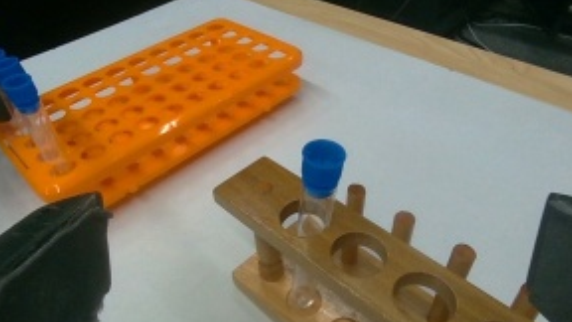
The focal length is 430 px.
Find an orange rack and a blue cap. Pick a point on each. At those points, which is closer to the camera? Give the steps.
Orange rack: pixel (151, 108), depth ~ 33.7 cm
Blue cap: pixel (324, 154), depth ~ 16.5 cm
Depths: 16.5 < 33.7
Closer to the camera: blue cap
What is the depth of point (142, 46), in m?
0.53
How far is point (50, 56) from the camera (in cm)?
52.4
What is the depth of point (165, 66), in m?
0.38
